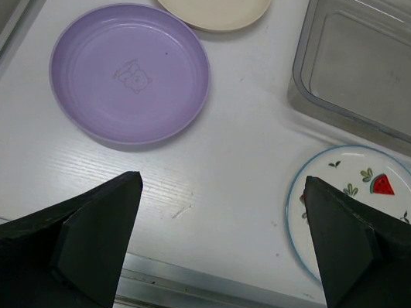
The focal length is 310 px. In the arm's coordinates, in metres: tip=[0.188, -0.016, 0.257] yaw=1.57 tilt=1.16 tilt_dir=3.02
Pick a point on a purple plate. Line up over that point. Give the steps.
Purple plate: at (130, 73)
Going straight down, the gripper lands at: (178, 211)
Error right in the image ≈ -0.074 m
Error up in the image ≈ 0.181 m
Image right, in the arm's axes = (cos(yaw), sin(yaw)) = (cos(1.57), sin(1.57)) = (0.001, 1.000)
Image up, in the arm's axes = (-sin(yaw), cos(yaw)) = (-1.000, 0.001)
Move = error right · image right + error up · image up = -0.074 · (0.001, 1.000) + 0.181 · (-1.000, 0.001) = (-0.181, -0.074) m
New position = tip + move = (0.188, -0.016) + (-0.181, -0.074) = (0.007, -0.090) m
Length of the move = √((-0.181)² + (-0.074)²) = 0.196 m
Lined up before the move (within 0.02 m)? 0.196 ≥ 0.02, so no
